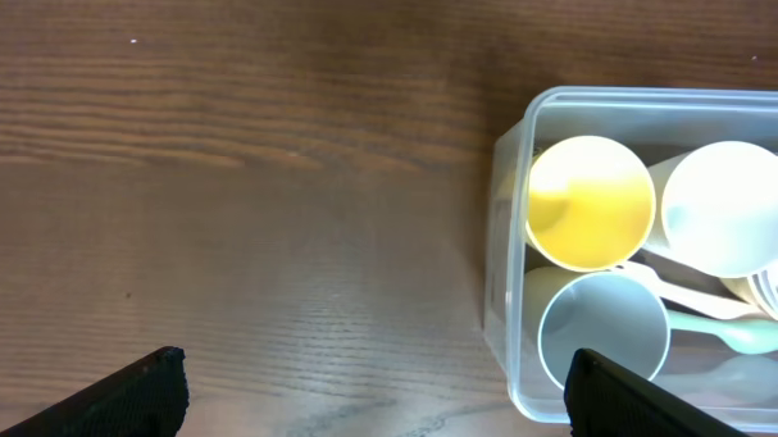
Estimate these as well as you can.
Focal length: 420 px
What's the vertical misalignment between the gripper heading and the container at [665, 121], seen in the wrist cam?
Just 2 cm up.
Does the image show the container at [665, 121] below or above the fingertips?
The container at [665, 121] appears above the fingertips in the image.
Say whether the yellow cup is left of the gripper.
no
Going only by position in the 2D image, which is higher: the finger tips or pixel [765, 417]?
In the 2D image, the finger tips appear higher than pixel [765, 417].
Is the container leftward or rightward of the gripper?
From what I can see, right.
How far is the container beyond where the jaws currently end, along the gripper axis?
Around 18 cm forward.
